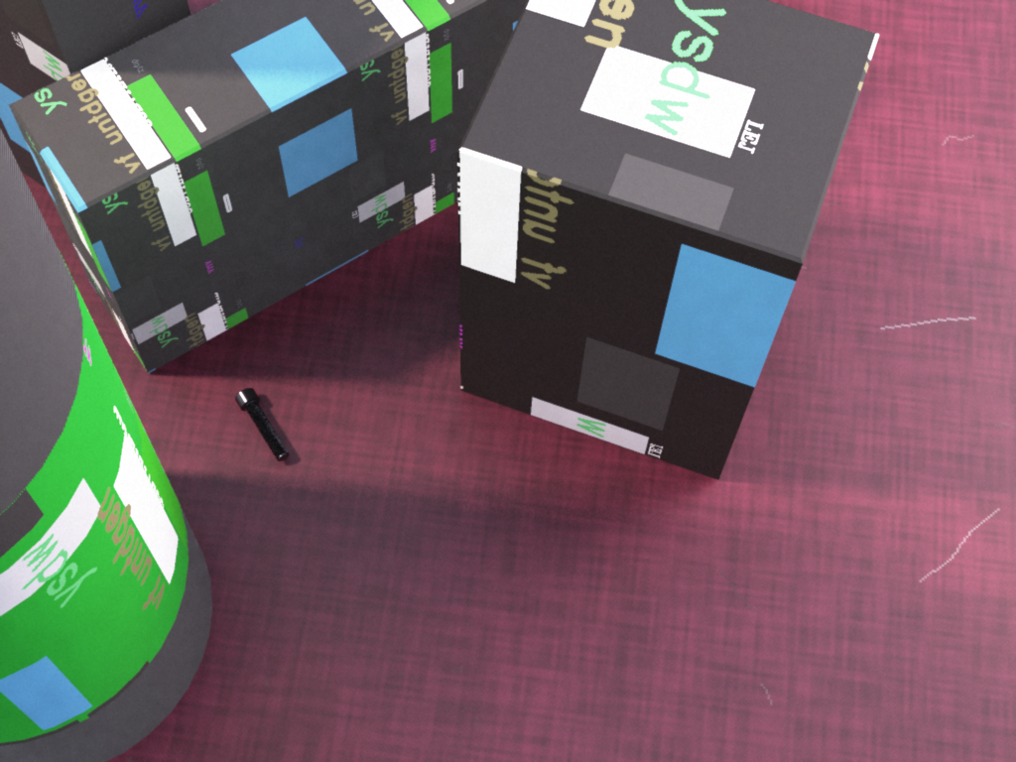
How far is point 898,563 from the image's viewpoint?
43.0 cm

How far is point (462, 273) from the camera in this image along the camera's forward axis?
386 millimetres

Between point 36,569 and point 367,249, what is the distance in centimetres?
19.7

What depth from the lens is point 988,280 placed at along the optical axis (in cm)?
47.0

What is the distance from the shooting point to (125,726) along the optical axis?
389 mm

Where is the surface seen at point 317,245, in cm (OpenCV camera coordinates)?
(-5.5, -3.9, 44.8)

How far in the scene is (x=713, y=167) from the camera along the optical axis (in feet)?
1.105

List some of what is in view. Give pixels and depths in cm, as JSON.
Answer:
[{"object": "bolt", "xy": [261, 422], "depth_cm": 43.9}]

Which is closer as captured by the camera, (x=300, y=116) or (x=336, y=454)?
(x=300, y=116)

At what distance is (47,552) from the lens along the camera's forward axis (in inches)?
11.43

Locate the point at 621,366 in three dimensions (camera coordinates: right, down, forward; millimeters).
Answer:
(29, -4, 399)

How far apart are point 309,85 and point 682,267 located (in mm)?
109

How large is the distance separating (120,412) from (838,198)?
25.6 cm

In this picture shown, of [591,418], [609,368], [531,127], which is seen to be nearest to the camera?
[531,127]

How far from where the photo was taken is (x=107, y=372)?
303 mm

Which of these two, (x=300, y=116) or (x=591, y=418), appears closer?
(x=300, y=116)

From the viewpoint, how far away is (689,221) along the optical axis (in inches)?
13.02

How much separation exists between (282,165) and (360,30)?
0.134 ft
